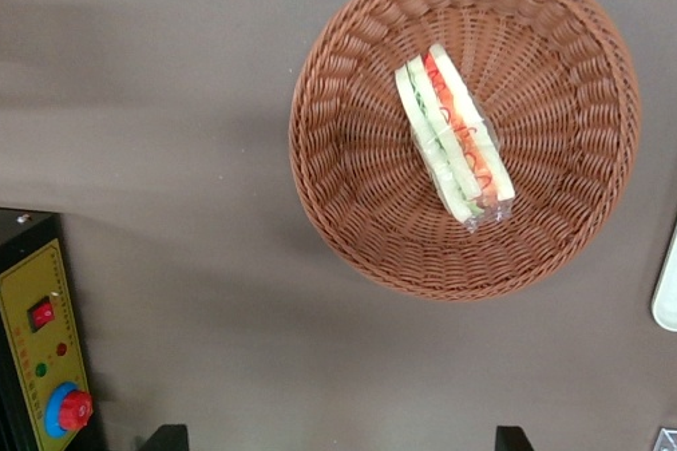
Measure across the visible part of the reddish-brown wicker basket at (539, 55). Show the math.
Actual size ≈ 28.5 cm
Edge pixels: (291, 126), (637, 126)
Size in the image = 637 - 291 = 346 px
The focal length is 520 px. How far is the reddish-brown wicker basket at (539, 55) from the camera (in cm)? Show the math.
Depth = focal length × actual size / size in the image = 520 × 28.5 / 346 = 42.8 cm
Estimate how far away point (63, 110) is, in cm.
48.6
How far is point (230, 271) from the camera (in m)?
0.556
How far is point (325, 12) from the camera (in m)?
0.444
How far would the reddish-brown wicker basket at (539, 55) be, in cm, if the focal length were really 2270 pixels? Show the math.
Depth = focal length × actual size / size in the image = 2270 × 28.5 / 346 = 187.0 cm
